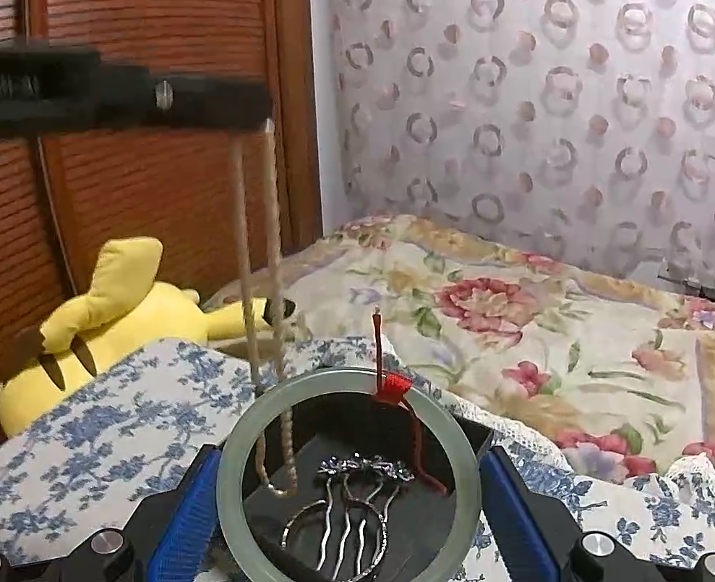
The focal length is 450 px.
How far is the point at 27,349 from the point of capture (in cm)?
51.4

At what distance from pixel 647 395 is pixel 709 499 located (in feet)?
0.932

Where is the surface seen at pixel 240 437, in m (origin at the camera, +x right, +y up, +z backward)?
(-0.031, -0.038, -0.111)

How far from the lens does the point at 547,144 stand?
1.744 meters

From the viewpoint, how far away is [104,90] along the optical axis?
0.082 meters

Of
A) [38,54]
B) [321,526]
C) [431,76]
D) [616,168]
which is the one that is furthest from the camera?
[431,76]

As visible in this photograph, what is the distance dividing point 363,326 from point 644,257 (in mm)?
1473

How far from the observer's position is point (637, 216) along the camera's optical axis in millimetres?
1644

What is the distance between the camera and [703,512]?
8.35 inches

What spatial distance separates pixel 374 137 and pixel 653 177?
1.335 meters

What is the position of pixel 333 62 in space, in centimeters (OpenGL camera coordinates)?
(-11.7, 117.5, -207.3)

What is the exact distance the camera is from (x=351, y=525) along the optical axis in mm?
238

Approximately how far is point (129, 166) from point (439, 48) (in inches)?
59.85

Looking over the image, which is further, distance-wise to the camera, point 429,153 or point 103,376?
point 429,153

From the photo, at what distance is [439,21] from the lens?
1.742 meters

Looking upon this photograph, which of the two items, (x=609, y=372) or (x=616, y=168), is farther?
(x=616, y=168)

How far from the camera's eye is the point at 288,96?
1260 millimetres

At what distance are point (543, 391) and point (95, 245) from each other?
0.939 metres

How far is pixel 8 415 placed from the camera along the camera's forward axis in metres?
0.481

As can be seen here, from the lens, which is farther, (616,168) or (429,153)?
(429,153)

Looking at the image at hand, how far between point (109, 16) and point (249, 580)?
1.008m

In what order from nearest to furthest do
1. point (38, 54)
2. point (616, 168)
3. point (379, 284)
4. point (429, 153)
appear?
point (38, 54) < point (379, 284) < point (616, 168) < point (429, 153)

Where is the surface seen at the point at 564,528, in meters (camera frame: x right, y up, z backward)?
(0.043, -0.047, -0.074)
